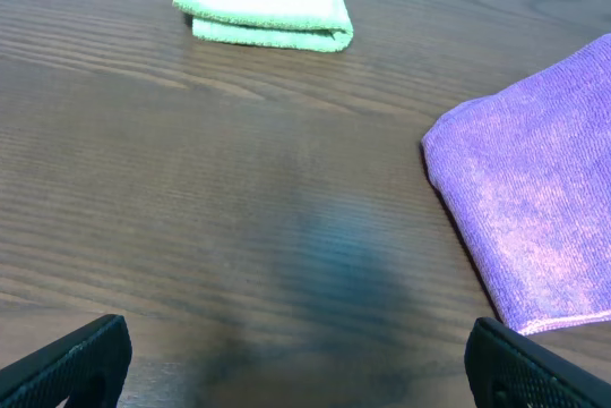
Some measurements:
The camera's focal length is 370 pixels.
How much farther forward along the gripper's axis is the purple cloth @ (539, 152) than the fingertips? 16.8 centimeters
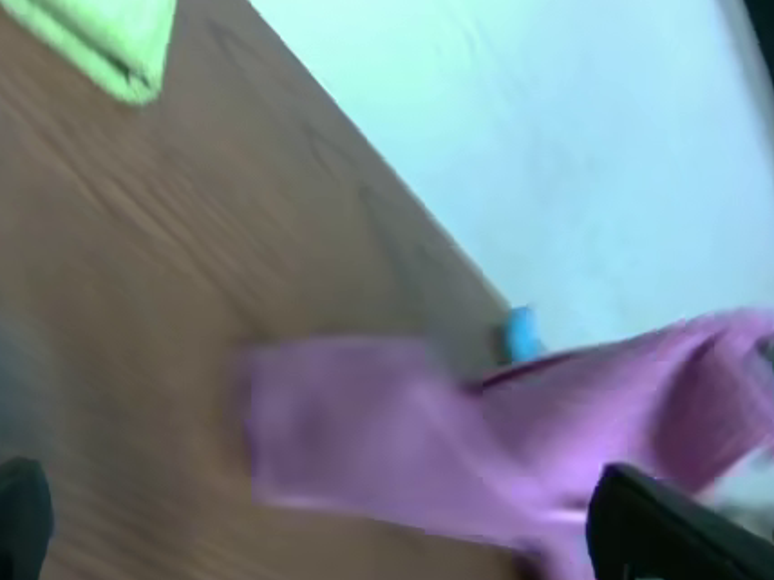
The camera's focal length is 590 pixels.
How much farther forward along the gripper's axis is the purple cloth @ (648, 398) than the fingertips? 10.5 centimeters
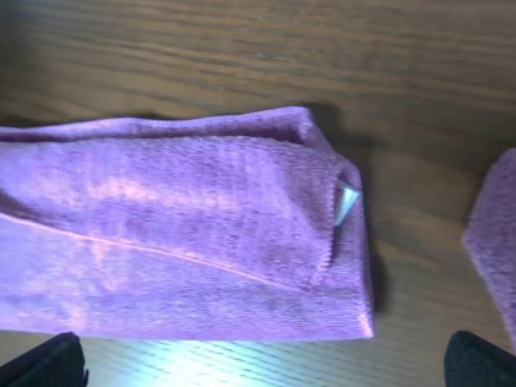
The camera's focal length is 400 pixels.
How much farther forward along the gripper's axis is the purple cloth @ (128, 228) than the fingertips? 12.1 centimeters
